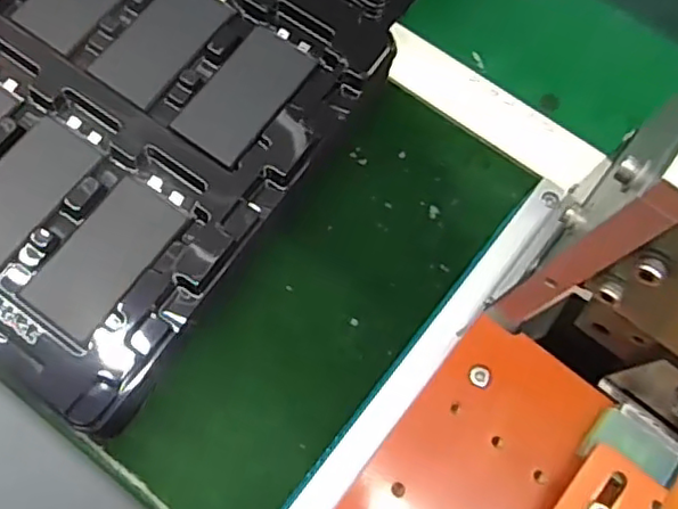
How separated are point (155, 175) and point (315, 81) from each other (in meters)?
0.105

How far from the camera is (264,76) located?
387mm

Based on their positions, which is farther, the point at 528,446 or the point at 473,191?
the point at 473,191

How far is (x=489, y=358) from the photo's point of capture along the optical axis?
298 millimetres

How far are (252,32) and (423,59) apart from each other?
0.427 feet

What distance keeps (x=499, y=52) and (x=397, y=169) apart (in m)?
0.119

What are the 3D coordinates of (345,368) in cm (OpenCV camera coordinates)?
(0.3, 6.5, 40.4)

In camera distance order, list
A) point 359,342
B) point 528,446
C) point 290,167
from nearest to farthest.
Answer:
1. point 528,446
2. point 290,167
3. point 359,342

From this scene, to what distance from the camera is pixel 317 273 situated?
16.46 inches

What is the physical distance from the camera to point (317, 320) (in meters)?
0.409

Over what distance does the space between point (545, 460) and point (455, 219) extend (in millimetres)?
182

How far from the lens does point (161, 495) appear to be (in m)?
0.372

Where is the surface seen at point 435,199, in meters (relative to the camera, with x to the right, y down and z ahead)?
(0.060, -0.035, 0.444)

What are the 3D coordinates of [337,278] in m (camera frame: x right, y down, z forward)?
(-0.001, 0.014, 0.420)

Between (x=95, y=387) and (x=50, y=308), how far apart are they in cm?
4.7

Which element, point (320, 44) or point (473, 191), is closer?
point (320, 44)

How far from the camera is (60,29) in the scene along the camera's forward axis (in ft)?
1.255

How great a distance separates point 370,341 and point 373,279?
38 mm

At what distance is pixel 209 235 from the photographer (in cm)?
35.2

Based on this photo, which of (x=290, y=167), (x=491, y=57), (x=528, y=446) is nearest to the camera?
(x=528, y=446)

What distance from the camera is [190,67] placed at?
0.383m

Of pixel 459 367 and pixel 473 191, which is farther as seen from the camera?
pixel 473 191

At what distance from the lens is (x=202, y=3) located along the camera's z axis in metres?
0.399
